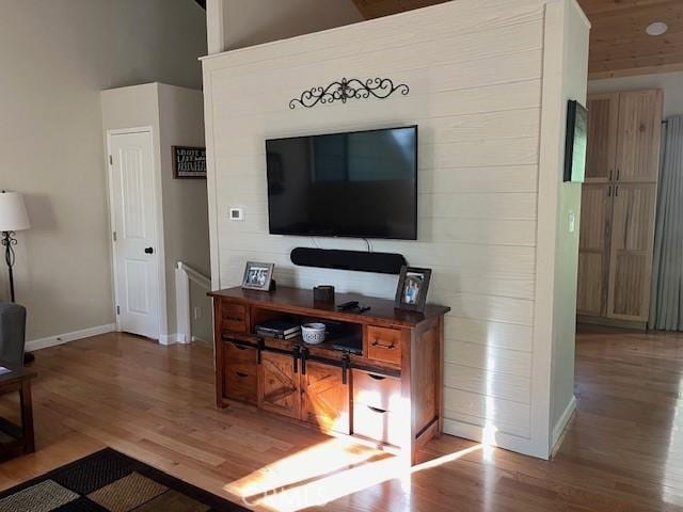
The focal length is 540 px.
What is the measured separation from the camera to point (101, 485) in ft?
8.49

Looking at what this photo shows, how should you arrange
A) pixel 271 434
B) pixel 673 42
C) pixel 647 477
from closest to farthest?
1. pixel 647 477
2. pixel 271 434
3. pixel 673 42

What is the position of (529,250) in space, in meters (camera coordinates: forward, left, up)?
(2.71, -0.95, 0.03)

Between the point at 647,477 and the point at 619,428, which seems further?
the point at 619,428

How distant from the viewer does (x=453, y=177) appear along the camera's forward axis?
290 cm

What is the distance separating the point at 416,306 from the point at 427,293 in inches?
6.9

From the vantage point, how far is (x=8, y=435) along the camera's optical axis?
3.08 meters

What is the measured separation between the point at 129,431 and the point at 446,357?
1.89m

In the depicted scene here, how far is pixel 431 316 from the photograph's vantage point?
9.19ft

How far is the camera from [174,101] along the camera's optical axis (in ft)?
16.0

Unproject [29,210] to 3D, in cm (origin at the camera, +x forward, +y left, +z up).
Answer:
(467, 271, 39)

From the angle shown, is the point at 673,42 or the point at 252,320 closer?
the point at 252,320

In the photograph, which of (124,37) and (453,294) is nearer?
(453,294)

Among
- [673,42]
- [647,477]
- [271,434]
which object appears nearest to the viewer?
[647,477]

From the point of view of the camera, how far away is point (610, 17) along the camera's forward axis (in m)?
4.54

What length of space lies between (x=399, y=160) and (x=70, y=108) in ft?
11.6

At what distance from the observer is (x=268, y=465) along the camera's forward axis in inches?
109

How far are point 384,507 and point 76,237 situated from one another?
3.98m

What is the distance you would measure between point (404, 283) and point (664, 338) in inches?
135

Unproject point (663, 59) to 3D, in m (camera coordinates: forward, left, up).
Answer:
(4.93, -2.94, 1.80)

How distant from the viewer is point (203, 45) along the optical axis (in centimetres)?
596

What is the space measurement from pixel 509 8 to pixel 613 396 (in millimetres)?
2583

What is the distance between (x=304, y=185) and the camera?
132 inches
